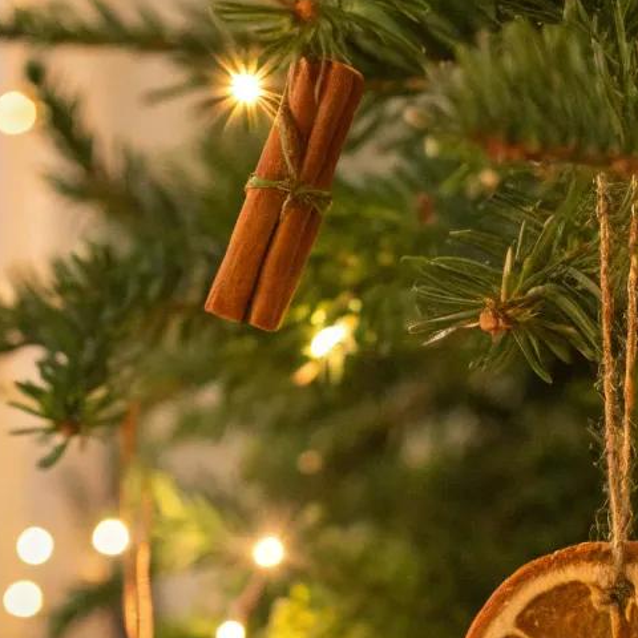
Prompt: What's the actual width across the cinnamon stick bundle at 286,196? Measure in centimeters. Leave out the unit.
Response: 1.5

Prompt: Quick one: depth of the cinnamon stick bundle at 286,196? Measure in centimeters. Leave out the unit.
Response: 47.4

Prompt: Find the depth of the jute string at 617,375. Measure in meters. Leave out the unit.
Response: 0.499

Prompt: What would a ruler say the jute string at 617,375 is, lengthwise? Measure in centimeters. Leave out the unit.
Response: 8.0

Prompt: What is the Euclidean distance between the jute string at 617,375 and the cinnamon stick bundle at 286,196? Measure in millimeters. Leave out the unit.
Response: 77

